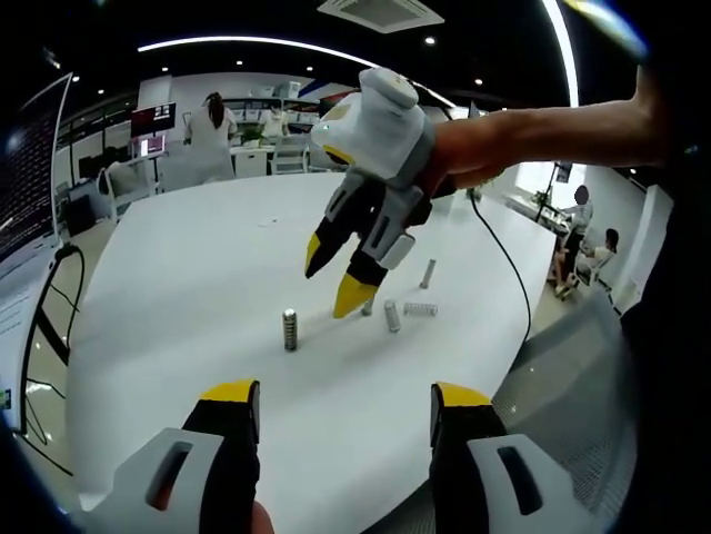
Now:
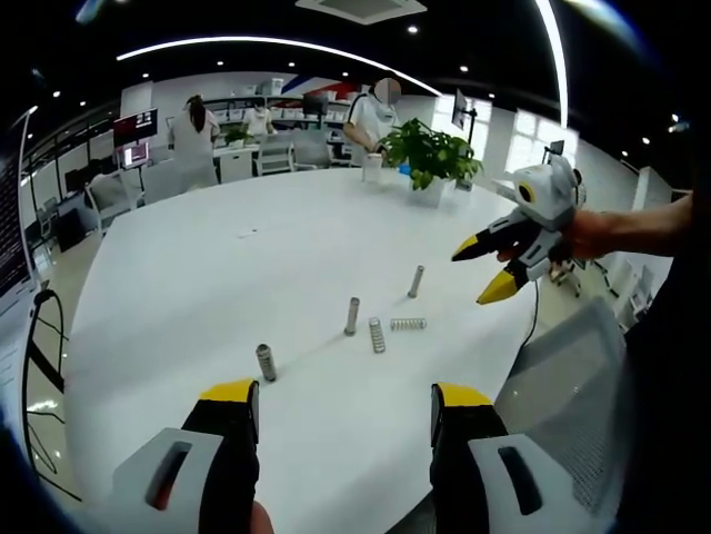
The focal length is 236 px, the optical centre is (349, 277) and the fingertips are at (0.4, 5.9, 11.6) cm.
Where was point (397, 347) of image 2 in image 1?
[410, 328]
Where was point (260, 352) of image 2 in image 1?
[287, 316]
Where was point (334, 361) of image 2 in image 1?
[350, 339]
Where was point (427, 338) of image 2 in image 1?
[438, 323]
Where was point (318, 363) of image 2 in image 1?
[336, 338]
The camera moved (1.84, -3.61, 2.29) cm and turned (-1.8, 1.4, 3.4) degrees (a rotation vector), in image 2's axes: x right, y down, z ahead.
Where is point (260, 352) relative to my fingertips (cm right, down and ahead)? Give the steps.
Match in image 1: (287, 316)
Lens distortion: too large to triangulate
Estimated depth ~ 21.1 cm
Right of the camera ~ -8.7 cm
Down from the camera ~ 7.3 cm
Offset = (right, down, depth) - fingertips = (-8.7, 7.3, 21.1) - (0.4, 5.9, 11.6) = (-9.1, 1.4, 9.5) cm
Between the fingers? no
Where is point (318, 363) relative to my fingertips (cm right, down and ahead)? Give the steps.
Match in image 1: (336, 338)
Lens distortion: too large to triangulate
Estimated depth ~ 27.2 cm
Right of the camera ~ -3.8 cm
Down from the camera ~ 10.4 cm
Offset = (right, down, depth) - fingertips = (-3.8, 10.4, 27.2) - (0.4, 5.9, 11.6) = (-4.2, 4.5, 15.6) cm
Between the fingers? no
